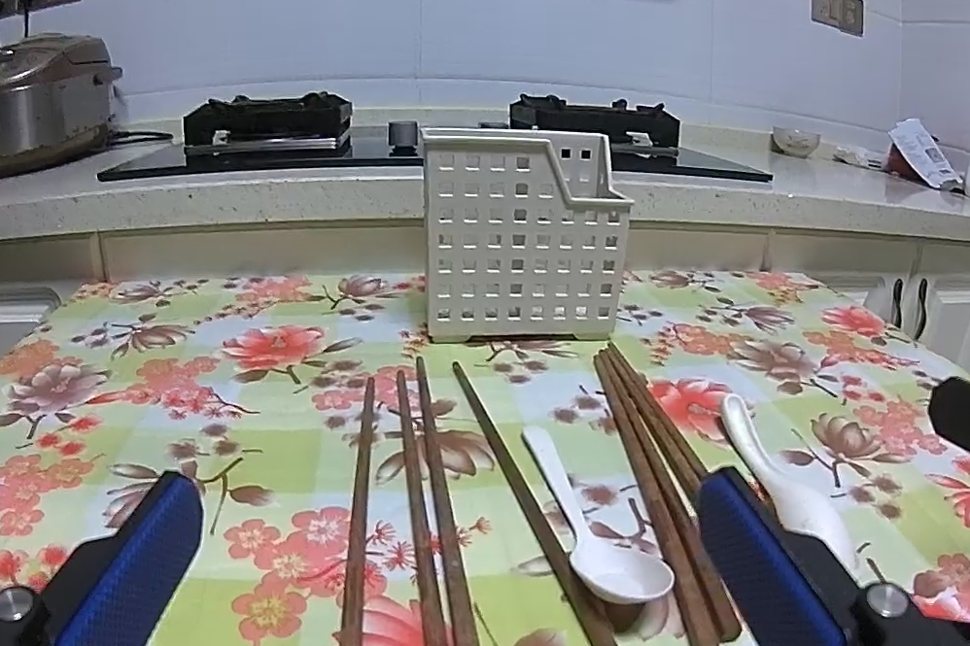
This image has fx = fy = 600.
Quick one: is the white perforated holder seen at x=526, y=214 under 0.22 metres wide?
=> yes
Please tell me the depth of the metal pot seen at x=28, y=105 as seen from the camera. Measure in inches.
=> about 26.6 inches
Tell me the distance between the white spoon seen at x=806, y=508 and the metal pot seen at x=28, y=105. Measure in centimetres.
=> about 97.6 centimetres
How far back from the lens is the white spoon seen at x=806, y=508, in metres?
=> about 0.230 metres
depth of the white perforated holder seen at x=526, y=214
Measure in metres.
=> about 0.405 metres
